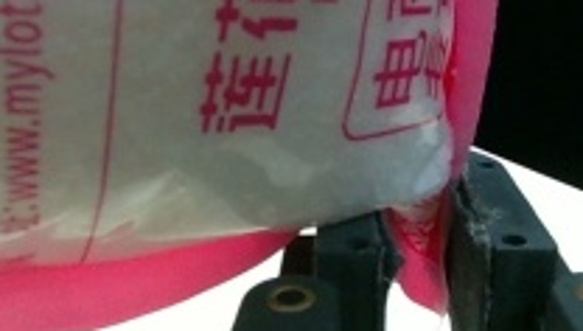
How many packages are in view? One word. One
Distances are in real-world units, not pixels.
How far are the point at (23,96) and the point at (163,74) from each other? 1.4 centimeters
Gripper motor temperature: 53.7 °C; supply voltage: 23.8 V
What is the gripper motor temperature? 53.7 °C
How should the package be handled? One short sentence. Grip it gently so the thin plastic doesn't tear.
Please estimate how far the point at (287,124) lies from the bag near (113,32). 2.2 centimeters
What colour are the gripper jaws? Black
